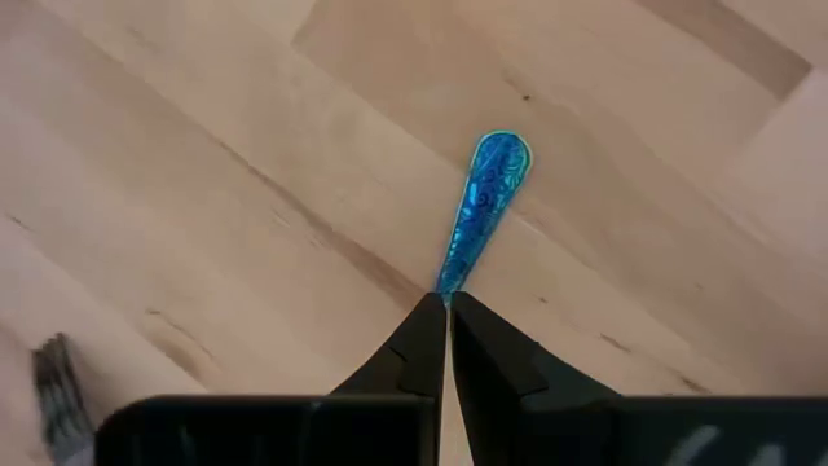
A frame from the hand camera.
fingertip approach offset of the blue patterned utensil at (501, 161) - 5.3 cm
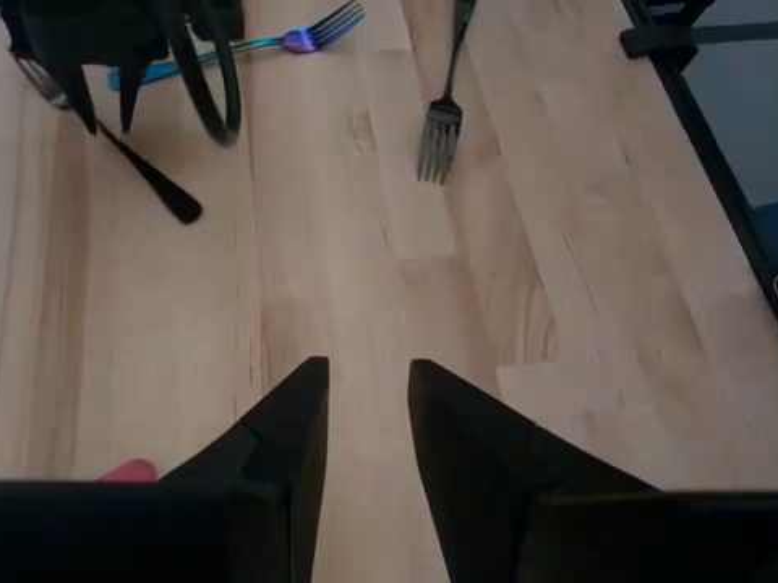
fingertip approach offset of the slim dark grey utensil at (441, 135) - 30.4 cm
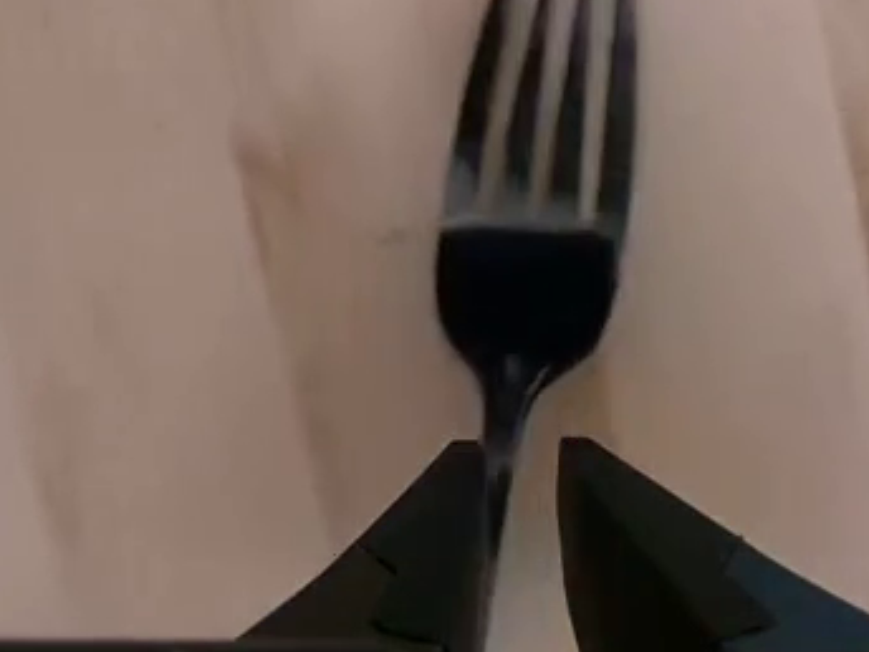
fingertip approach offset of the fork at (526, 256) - 0.9 cm
